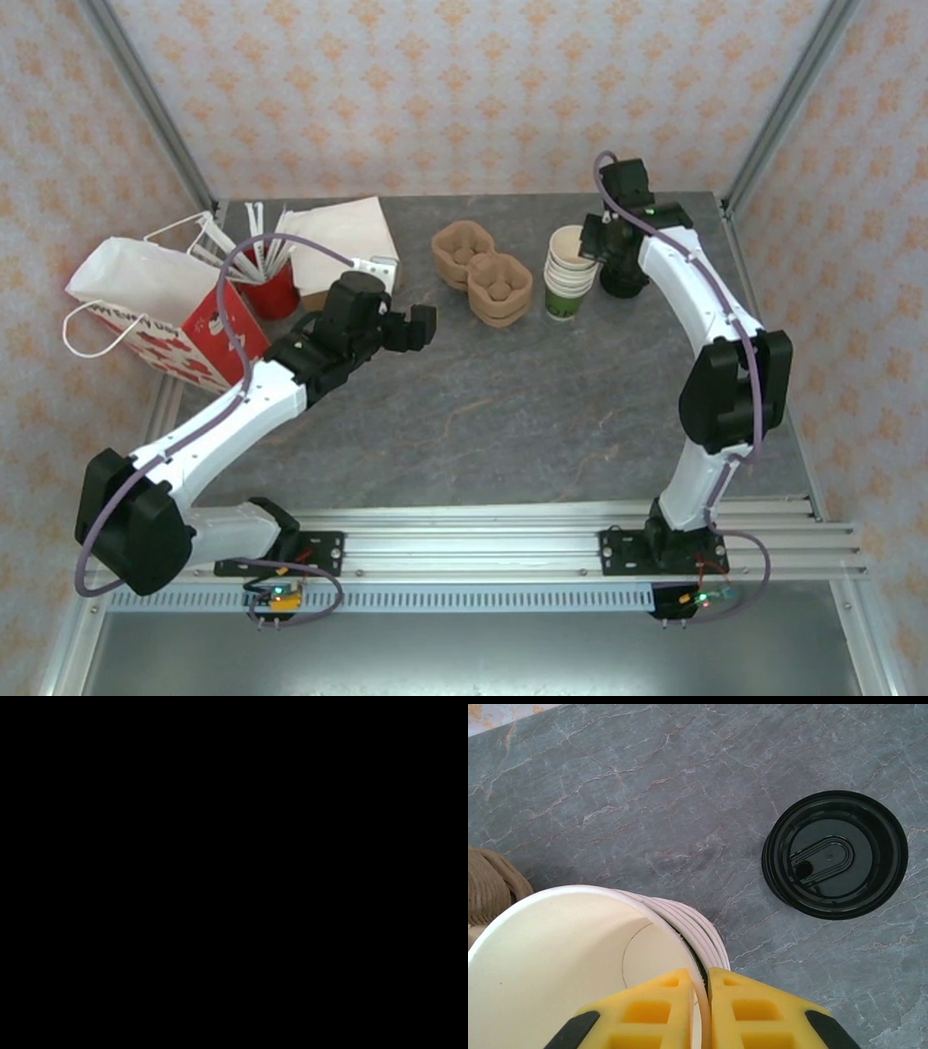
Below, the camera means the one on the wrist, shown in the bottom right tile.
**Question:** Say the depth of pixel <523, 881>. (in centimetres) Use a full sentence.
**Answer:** In camera coordinates, pixel <523, 881> has a depth of 26.1 cm.

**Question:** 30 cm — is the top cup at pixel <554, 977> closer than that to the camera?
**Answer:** yes

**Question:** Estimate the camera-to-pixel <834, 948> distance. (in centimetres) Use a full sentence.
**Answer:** Pixel <834, 948> sits 25.2 cm from the camera.

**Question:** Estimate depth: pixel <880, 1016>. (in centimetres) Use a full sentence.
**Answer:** The distance between the lens and pixel <880, 1016> is 23.8 cm.

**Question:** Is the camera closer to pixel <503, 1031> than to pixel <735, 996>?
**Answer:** no

